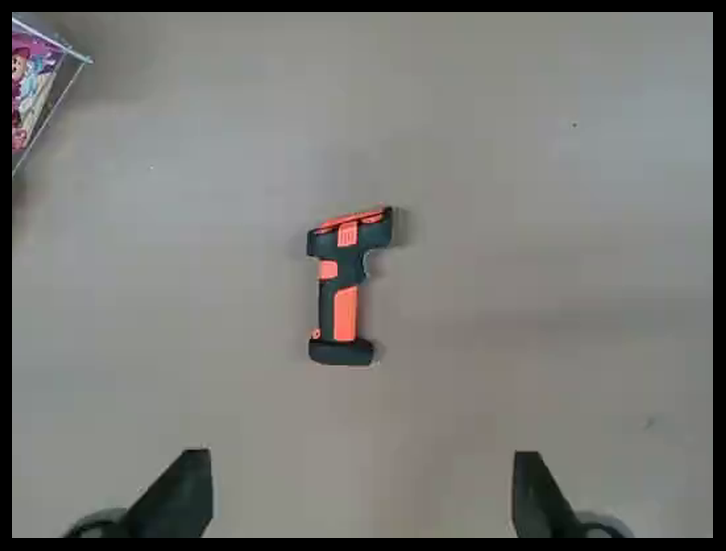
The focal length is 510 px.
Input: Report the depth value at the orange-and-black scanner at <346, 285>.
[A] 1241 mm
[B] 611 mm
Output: [B] 611 mm
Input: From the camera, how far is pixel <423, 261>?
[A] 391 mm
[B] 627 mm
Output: [B] 627 mm
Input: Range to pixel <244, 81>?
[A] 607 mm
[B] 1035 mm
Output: [A] 607 mm
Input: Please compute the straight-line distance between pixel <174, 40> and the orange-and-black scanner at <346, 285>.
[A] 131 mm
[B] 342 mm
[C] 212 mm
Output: [B] 342 mm
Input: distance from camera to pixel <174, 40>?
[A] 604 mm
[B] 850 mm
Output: [A] 604 mm
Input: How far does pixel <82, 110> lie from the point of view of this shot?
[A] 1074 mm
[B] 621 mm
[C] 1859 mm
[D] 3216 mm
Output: [B] 621 mm
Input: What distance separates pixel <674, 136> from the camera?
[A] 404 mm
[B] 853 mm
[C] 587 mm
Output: [C] 587 mm
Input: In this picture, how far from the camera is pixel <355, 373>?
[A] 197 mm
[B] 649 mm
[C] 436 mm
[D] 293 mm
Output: [B] 649 mm
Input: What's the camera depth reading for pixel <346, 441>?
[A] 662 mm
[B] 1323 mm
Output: [A] 662 mm
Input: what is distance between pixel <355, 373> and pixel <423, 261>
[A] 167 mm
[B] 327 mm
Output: [A] 167 mm
